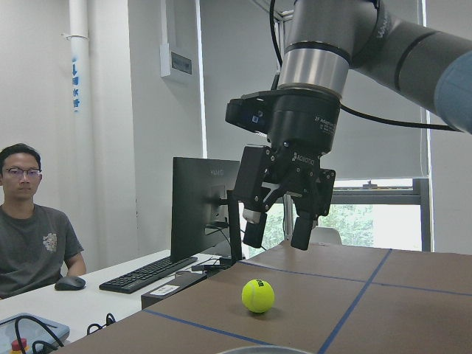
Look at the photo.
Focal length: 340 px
> quick one: does the keyboard @ (136, 279) move right or left to get to the tennis ball?
[A] right
[B] left
[A]
> Look at the keyboard @ (136, 279). Is the tennis ball farther from the camera than that, or closer?
[A] closer
[B] farther
[A]
> Is the tennis ball narrow enough to fit in the gripper, which opens to 100 millimetres?
[A] No
[B] Yes
[B]
